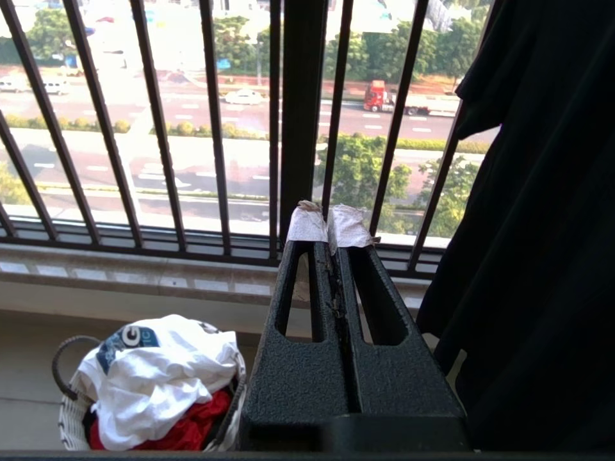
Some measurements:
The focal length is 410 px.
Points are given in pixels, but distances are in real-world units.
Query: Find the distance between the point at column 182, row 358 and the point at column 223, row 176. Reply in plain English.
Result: A string stretched from the point at column 182, row 358 to the point at column 223, row 176 would measure 43.1 cm.
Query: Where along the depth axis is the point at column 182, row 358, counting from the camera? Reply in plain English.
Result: The scene depth at the point at column 182, row 358 is 85.0 cm.
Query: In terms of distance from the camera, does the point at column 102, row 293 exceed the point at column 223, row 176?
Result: Yes
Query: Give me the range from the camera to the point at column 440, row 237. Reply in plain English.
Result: The point at column 440, row 237 has a depth from the camera of 117.6 cm.
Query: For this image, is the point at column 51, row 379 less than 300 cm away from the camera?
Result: Yes
